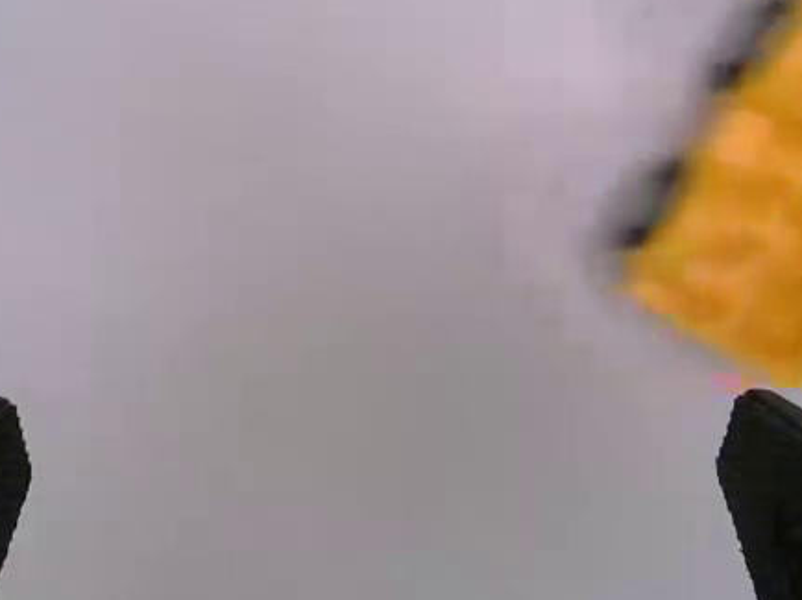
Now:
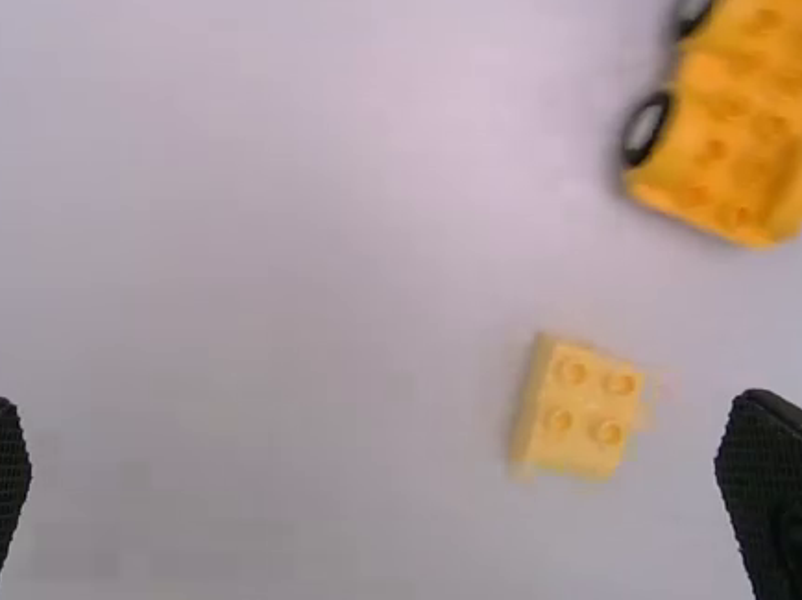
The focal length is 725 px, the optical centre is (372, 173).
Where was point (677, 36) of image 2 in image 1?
[720, 84]
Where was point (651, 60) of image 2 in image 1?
[674, 116]
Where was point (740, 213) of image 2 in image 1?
[769, 340]
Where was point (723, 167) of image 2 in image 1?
[753, 273]
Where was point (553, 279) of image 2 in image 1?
[515, 379]
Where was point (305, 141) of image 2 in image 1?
[231, 171]
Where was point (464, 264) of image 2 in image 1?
[405, 345]
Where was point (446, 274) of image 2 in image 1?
[381, 353]
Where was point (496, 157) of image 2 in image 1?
[460, 217]
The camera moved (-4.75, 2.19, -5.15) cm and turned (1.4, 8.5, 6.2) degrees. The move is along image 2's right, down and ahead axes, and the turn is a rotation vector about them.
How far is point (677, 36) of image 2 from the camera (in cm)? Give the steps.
Same point in image 1: (720, 84)
Lens distortion: small
With the camera's turn undone = (720, 84) rotated by (-1.4, -8.5, -6.2) degrees = (585, 77)
Parallax in x = 585 − 677 = -92 px
Pixels from centre = 585 − 372 = 213 px
Depth = (focal length × move right − pixels from centre × move ahead) ÷ parallax = (725 × (-4.75) − 213 × (-5.15)) ÷ (-92) = (-3443.75 − (-1096.95)) ÷ (-92) = -2346.8 ÷ (-92) = 25.5 cm
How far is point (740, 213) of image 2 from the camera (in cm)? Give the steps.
Same point in image 1: (769, 340)
Lens distortion: small
With the camera's turn undone = (769, 340) rotated by (-1.4, -8.5, -6.2) degrees = (656, 311)
Parallax in y = 311 − 213 = 98 px
Pixels from centre = 311 − 173 = 138 px
Depth = (focal length × move down − pixels from centre × move ahead) ÷ parallax = (725 × 2.19 − 138 × (-5.15)) ÷ 98 = (1587.75 − (-710.7)) ÷ 98 = 2298.45 ÷ 98 = 23.5 cm
